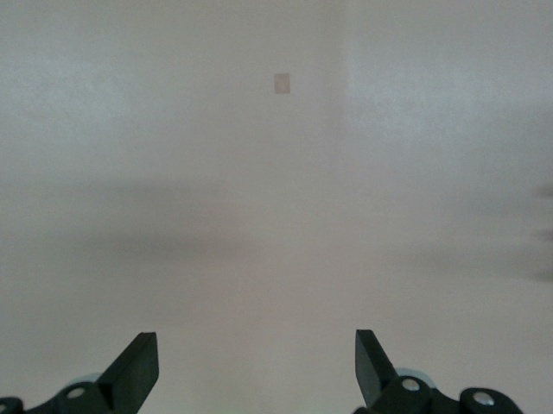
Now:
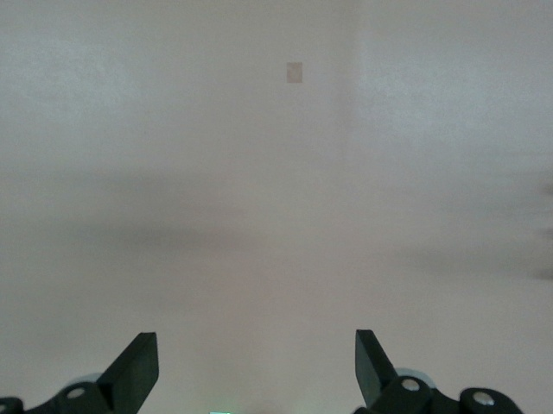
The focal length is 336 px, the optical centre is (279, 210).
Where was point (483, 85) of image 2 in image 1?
[471, 90]
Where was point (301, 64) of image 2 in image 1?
[288, 75]
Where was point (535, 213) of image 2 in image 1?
[530, 215]
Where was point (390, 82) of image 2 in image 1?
[378, 89]
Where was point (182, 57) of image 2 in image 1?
[170, 72]
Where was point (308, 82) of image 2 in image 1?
[296, 92]
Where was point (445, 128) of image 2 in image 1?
[435, 134]
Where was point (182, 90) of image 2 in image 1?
[171, 105]
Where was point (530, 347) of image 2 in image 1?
[531, 351]
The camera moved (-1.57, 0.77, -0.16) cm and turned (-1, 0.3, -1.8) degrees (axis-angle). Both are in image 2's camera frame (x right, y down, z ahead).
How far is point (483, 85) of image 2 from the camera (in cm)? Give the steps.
Same point in image 1: (471, 90)
Lens distortion: small
Without the rotation = (471, 90) rotated by (1, -0.3, 1.8) degrees = (474, 90)
Parallax in x = 474 − 483 = -9 px, too small to triangulate
Depth ≈ 51.1 cm
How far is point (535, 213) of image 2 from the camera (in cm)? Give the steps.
Same point in image 1: (530, 215)
Lens distortion: small
Without the rotation = (530, 215) rotated by (1, -0.3, 1.8) degrees = (527, 217)
Parallax in x = 527 − 535 = -8 px, too small to triangulate
Depth ≈ 55.6 cm
